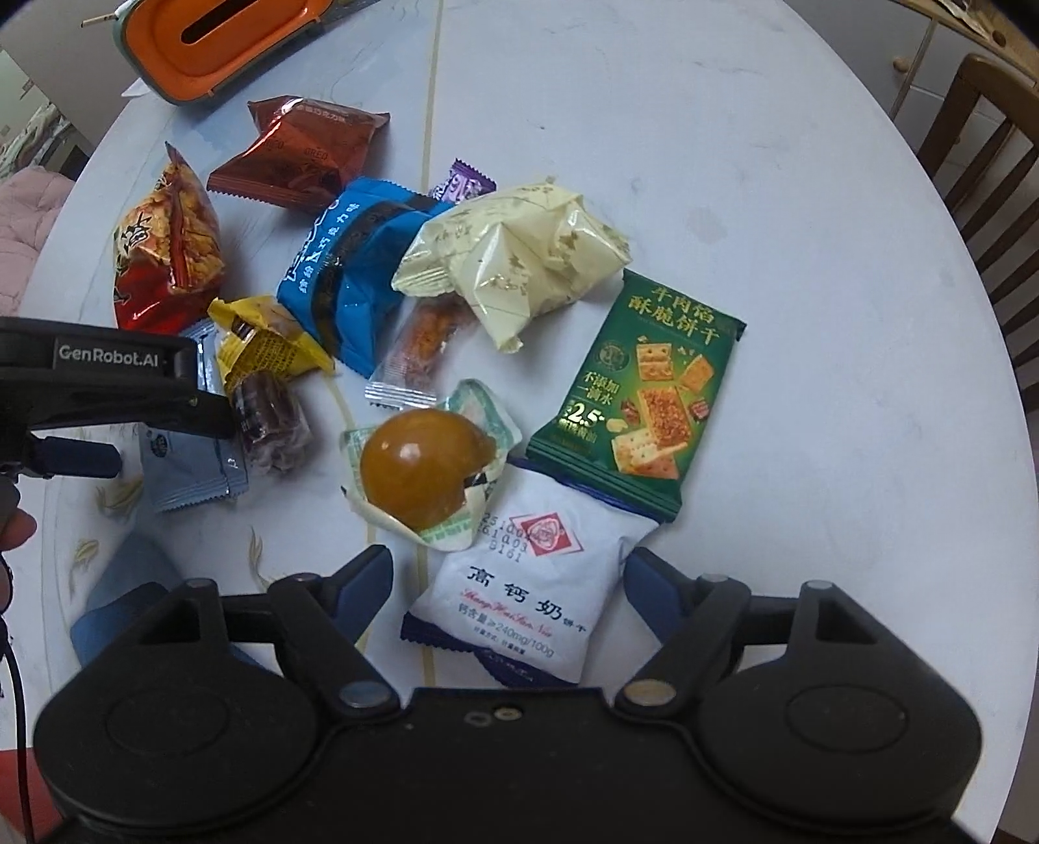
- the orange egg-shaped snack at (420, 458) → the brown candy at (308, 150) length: 16 cm
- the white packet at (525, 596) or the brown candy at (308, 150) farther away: the brown candy
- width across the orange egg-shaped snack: 4 cm
